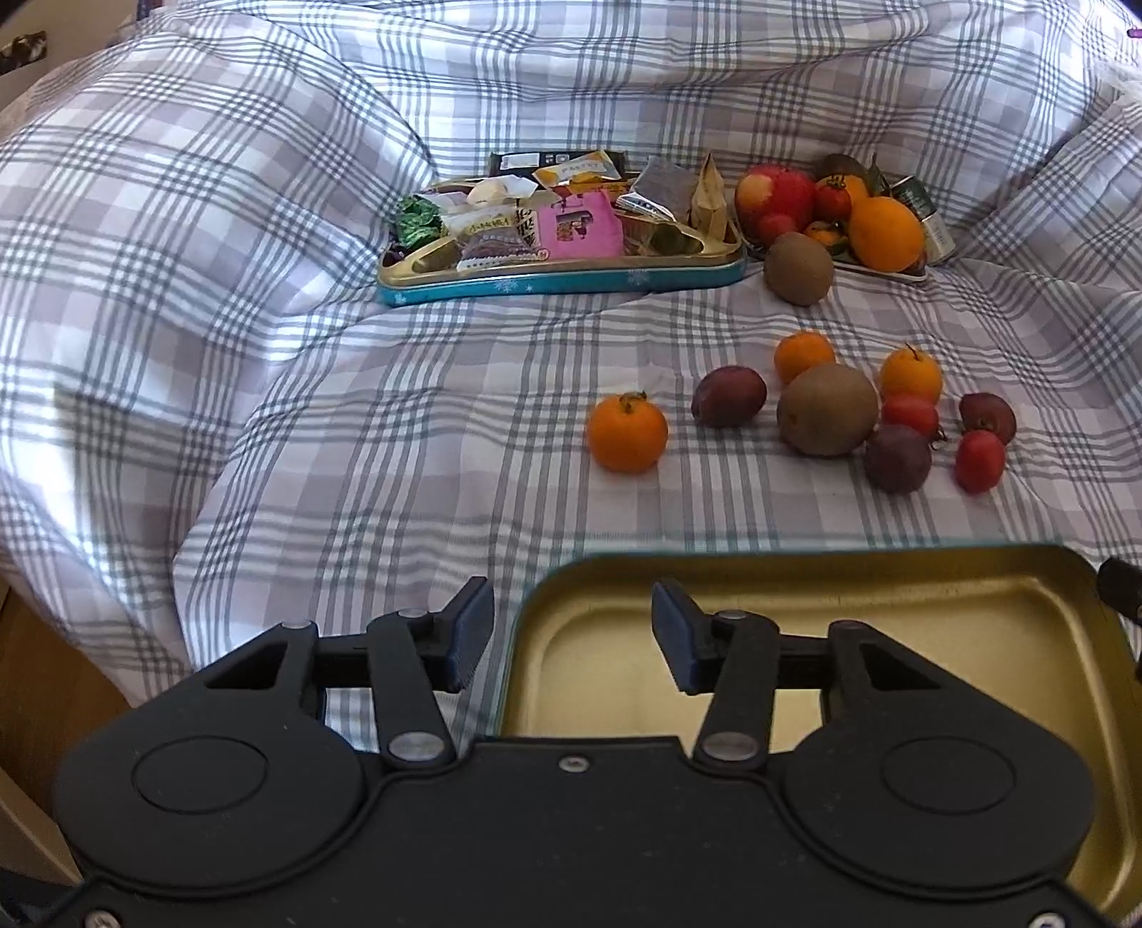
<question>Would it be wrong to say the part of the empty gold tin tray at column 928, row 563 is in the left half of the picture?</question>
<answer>Yes.</answer>
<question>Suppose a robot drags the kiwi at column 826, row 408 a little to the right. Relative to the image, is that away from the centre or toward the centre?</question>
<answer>Away from the centre.</answer>
